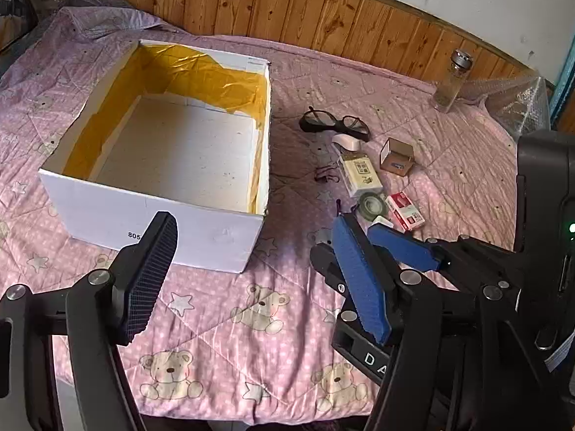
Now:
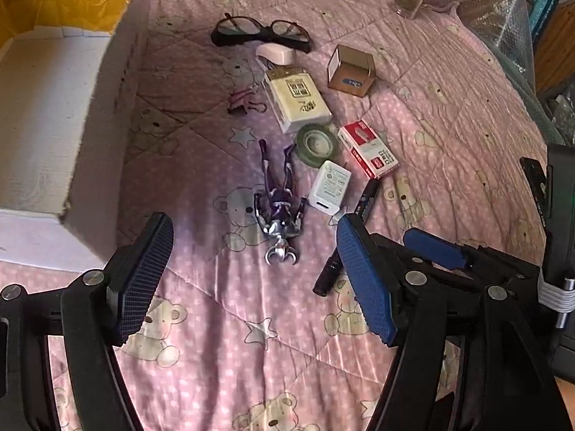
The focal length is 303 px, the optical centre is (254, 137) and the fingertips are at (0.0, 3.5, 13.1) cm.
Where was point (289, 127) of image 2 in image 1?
[355, 193]
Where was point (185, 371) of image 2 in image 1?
[286, 336]
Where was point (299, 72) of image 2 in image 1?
[362, 156]
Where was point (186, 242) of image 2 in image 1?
[291, 257]
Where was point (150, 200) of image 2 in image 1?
[265, 230]
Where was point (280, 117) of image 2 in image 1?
[349, 186]
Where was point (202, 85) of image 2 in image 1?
[296, 159]
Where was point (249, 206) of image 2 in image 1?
[329, 240]
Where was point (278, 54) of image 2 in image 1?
[348, 143]
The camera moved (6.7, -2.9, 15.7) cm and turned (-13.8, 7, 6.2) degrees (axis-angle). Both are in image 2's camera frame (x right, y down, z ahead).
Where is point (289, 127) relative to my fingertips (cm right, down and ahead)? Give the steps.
In image 1: (355, 193)
Lens distortion: too large to triangulate
Depth by eye: about 31.9 cm
Right of the camera = (x - centre x) * depth / focal length = (289 - 254) * 31.9 / 303 = 3.7 cm
Down from the camera = (y - centre y) * depth / focal length = (127 - 137) * 31.9 / 303 = -1.1 cm
From the fingertips = (right, down, depth) - fingertips = (3.7, -1.1, 31.9) - (0.0, 3.5, 13.1) = (3.7, -4.6, 18.8) cm
Between the fingers? no
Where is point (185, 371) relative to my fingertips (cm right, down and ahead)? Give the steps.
In image 1: (286, 336)
Lens distortion: too large to triangulate
Depth by eye: about 17.4 cm
Right of the camera: about -5.2 cm
Down from the camera: about 17.6 cm
From the fingertips = (right, down, depth) - fingertips = (-5.2, 17.6, 17.4) - (0.0, 3.5, 13.1) = (-5.2, 14.1, 4.3) cm
Between the fingers? no
